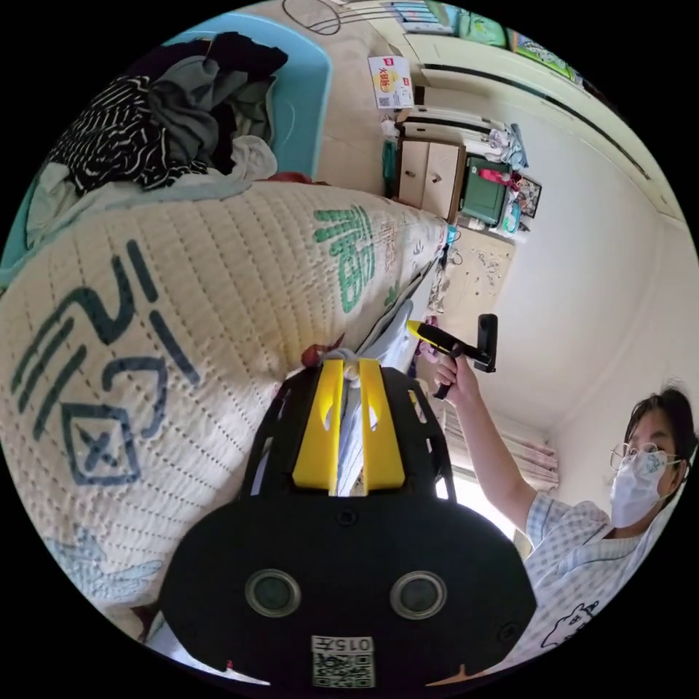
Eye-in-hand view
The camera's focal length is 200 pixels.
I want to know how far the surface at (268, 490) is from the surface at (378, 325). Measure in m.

0.312 m

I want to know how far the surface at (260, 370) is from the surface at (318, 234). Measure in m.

0.104 m

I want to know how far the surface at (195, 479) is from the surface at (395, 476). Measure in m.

0.101 m

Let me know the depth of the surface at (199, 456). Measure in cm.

7.8 cm

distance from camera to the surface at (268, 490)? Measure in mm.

56 mm

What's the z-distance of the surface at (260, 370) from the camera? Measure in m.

0.110 m

